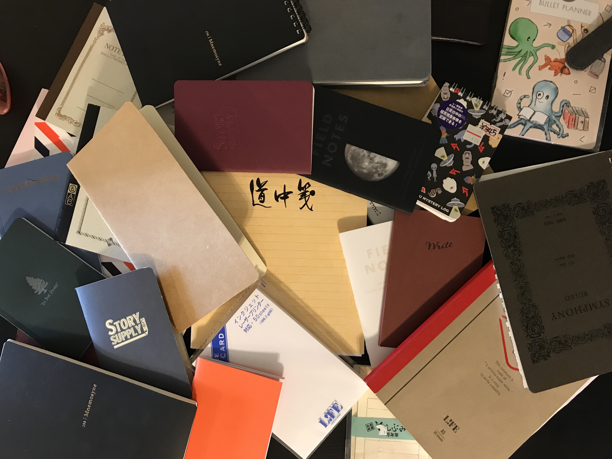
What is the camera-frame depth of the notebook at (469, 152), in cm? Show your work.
Edges: (477, 97), (432, 213)
True size across the line of sight ≈ 12.6 cm
Apparent size = √((477 − 432)² + (213 − 97)²) = 124 px
Focal length ≈ 500 px
Distance from the camera = focal length × true size ÷ apparent size = 500 × 12.6 ÷ 124 = 50.8 cm
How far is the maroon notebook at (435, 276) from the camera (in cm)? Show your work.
Edges: (414, 210), (396, 346)
True size across the line of sight ≈ 14.1 cm
Apparent size = √((414 − 396)² + (346 − 210)²) = 137 px
Distance from the camera = focal length × true size ÷ apparent size = 500 × 14.1 ÷ 137 = 51.5 cm
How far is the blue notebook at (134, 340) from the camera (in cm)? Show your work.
Edges: (144, 267), (186, 397)
True size across the line of sight ≈ 13.8 cm
Apparent size = √((186 − 144)² + (397 − 267)²) = 137 px
Distance from the camera = focal length × true size ÷ apparent size = 500 × 13.8 ÷ 137 = 50.4 cm
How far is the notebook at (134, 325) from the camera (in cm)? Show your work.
Edges: (143, 267), (185, 397)
True size across the line of sight ≈ 13.8 cm
Apparent size = √((185 − 143)² + (397 − 267)²) = 137 px
Distance from the camera = focal length × true size ÷ apparent size = 500 × 13.8 ÷ 137 = 50.4 cm
